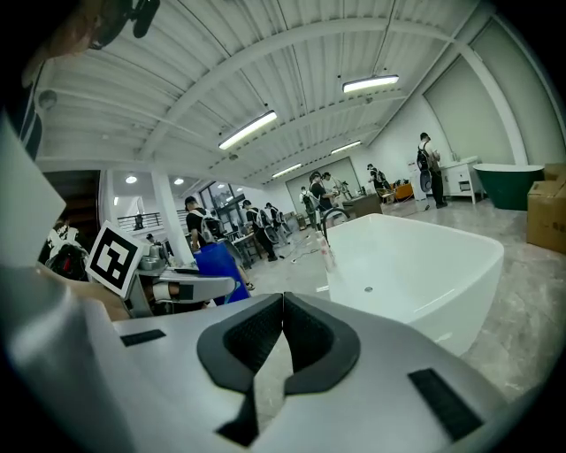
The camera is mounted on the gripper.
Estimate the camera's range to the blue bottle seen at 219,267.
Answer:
~18.2 centimetres
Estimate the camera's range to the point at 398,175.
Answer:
~387.1 centimetres
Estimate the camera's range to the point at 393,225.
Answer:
~85.9 centimetres
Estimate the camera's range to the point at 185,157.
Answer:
~231.0 centimetres
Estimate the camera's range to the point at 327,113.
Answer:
~234.9 centimetres
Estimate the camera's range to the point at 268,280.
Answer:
~217.7 centimetres
